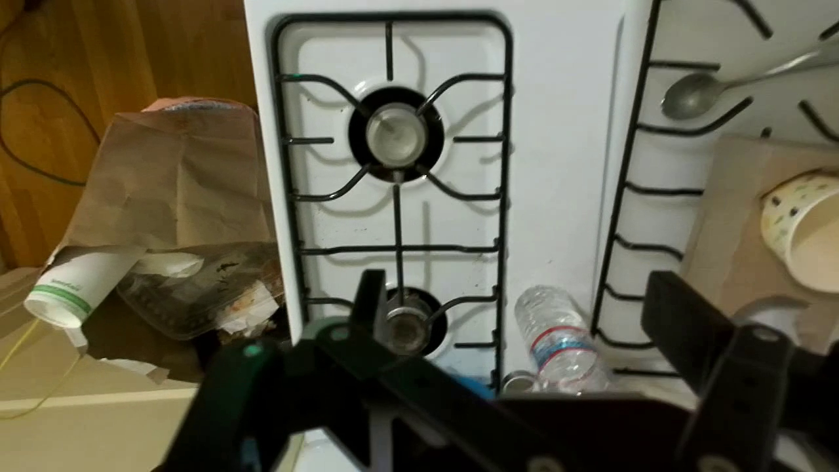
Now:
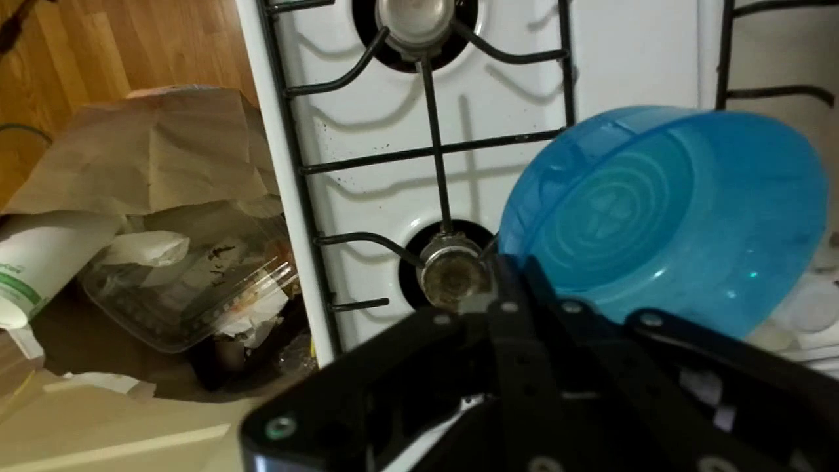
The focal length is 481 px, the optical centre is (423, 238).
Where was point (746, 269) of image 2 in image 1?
hidden
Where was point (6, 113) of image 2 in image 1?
[29, 69]
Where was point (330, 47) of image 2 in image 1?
[329, 156]
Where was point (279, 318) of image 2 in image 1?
[270, 322]
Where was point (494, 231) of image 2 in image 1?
[441, 302]
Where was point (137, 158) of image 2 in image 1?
[167, 193]
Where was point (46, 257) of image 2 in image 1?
[96, 277]
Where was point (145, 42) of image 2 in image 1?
[166, 20]
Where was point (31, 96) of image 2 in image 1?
[54, 56]
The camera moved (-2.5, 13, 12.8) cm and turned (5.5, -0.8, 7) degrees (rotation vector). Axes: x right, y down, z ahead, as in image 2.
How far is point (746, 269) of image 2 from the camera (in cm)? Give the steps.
Same point in image 1: hidden, so can't triangulate
Estimated depth ≈ 19.5 cm
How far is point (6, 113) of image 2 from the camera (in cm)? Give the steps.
Same point in image 1: (29, 69)
Lens distortion: small
Corrected for the turn = (29, 69) rotated by (-5.5, 0.8, -7) degrees = (35, 167)
Parallax in y = 167 − 113 = 54 px
Pixels from centre = 167 − 238 = -71 px
Depth = (focal length × move down − pixels from centre × move ahead) / parallax = (481 × 13 − (-71) × 12.8) / 54 = (6253 − (-908.8)) / 54 = 7161.8 / 54 = 132.6 cm
